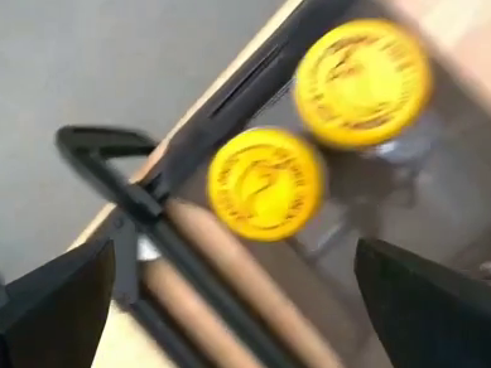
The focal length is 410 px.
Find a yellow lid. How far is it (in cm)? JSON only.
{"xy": [364, 76], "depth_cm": 15.6}
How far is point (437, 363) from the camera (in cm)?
7.5
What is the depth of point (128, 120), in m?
1.220
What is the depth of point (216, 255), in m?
0.300
